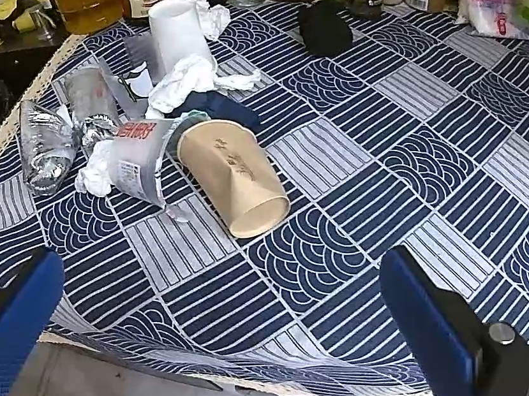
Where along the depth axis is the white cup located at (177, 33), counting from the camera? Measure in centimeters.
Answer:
Maybe 41.2 centimeters.
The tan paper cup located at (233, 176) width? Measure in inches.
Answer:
I'd put it at 2.3 inches.
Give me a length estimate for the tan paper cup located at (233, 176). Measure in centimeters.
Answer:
Probably 10.2 centimeters.
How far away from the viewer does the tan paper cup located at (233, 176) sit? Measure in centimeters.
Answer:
Approximately 28.6 centimeters.
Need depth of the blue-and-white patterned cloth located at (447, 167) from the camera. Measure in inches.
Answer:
12.5 inches, roughly.
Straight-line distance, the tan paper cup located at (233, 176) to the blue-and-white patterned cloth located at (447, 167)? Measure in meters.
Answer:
I get 0.203 meters.
